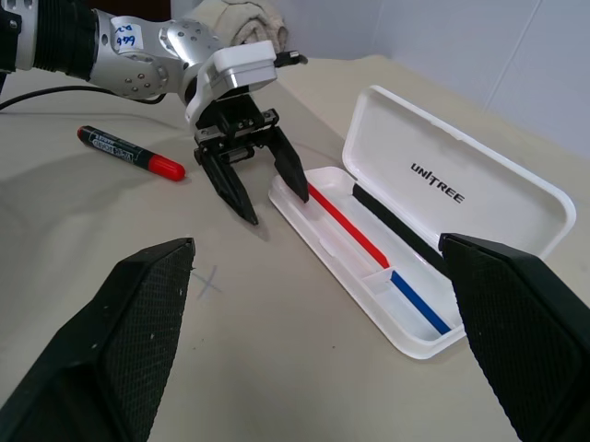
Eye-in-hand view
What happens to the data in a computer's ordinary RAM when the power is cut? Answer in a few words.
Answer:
it is lost
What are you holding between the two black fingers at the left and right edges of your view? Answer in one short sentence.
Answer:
I am not holding anything.
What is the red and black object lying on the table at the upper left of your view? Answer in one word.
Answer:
marker
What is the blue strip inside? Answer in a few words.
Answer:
an open white case
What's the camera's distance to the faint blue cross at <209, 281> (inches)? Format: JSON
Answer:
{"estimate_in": 9.9}
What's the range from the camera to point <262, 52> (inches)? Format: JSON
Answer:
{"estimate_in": 9.9}
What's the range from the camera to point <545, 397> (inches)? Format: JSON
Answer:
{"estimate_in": 2.5}
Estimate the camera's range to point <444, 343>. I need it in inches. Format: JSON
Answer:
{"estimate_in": 8.9}
